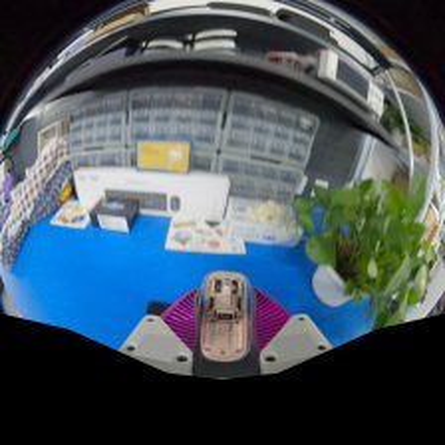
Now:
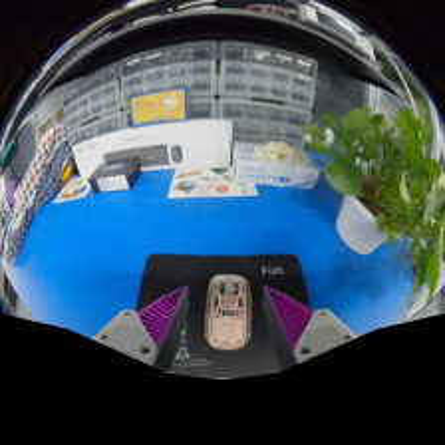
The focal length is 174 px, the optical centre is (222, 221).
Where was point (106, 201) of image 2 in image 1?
[105, 237]
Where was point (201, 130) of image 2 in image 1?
[201, 185]
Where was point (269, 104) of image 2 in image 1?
[265, 163]
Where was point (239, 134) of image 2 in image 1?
[234, 189]
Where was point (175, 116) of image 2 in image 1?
[178, 168]
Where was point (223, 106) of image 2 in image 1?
[223, 161]
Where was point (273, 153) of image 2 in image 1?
[263, 215]
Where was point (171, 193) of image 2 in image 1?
[168, 243]
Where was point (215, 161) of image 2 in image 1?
[209, 214]
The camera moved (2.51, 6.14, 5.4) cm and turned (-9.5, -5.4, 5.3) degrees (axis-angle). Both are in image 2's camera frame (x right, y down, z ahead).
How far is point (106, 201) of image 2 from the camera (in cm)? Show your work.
In image 1: (105, 237)
Lens distortion: too large to triangulate
Depth ≈ 38.3 cm
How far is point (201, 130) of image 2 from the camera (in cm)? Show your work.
In image 1: (201, 185)
Lens distortion: too large to triangulate
Depth ≈ 39.7 cm
